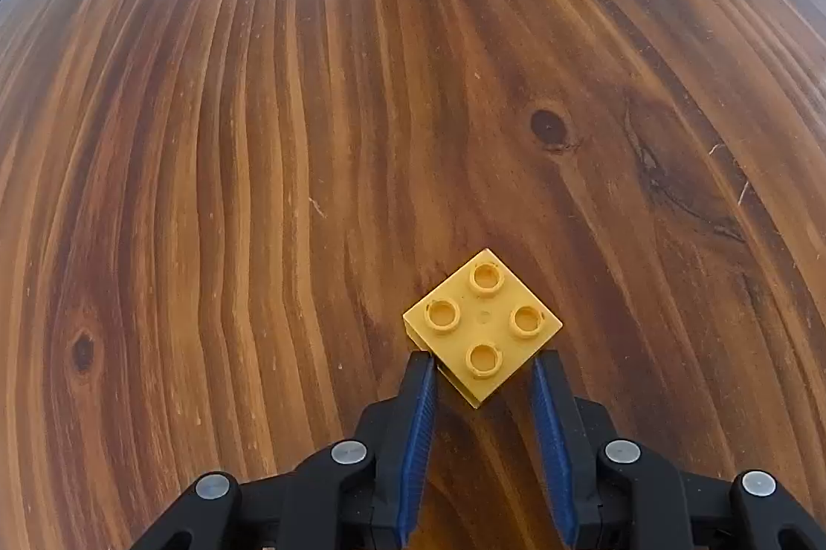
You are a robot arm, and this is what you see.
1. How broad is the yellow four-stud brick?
About 0.030 metres across.
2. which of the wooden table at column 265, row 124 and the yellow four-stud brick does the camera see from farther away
The wooden table.
